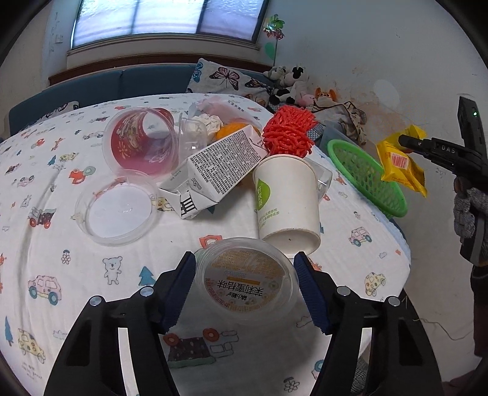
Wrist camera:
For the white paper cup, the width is two inches.
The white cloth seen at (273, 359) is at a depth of four inches.
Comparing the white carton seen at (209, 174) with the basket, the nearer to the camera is the white carton.
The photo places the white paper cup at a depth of six inches.
